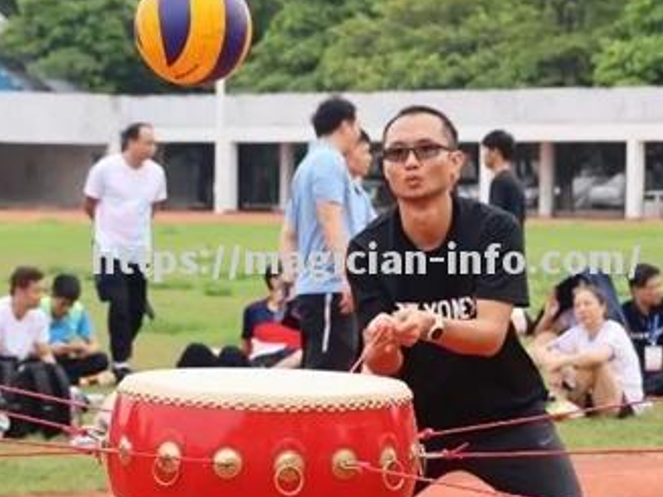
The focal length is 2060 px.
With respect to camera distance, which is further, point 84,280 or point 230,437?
point 84,280

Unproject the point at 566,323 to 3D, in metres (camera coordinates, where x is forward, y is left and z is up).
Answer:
(16.70, -1.91, -0.61)

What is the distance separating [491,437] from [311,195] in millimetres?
6314

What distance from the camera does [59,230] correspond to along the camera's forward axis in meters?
47.8

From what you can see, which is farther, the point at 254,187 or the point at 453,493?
the point at 254,187

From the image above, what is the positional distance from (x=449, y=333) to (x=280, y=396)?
78 centimetres

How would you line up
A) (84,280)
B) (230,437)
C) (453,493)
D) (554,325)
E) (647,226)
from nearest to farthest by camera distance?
(230,437) < (453,493) < (554,325) < (84,280) < (647,226)

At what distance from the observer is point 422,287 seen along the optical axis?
22.9ft

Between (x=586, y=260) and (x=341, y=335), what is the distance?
19826mm

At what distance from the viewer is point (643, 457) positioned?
1447cm

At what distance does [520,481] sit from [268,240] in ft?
114

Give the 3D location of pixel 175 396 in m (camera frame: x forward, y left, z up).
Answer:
(6.16, 0.47, -0.44)

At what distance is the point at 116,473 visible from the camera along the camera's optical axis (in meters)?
6.29

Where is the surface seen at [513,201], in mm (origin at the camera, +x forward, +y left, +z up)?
(15163, -1341, 343)

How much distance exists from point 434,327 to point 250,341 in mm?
10162

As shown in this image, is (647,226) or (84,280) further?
(647,226)

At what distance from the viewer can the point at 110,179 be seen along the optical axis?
17.7 m

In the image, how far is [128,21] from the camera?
75.1m

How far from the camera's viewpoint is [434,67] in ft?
221

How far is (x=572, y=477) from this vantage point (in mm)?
7027

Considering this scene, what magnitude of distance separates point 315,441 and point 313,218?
281 inches

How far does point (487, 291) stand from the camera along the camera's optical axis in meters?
6.83

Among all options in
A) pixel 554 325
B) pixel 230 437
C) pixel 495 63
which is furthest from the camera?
pixel 495 63
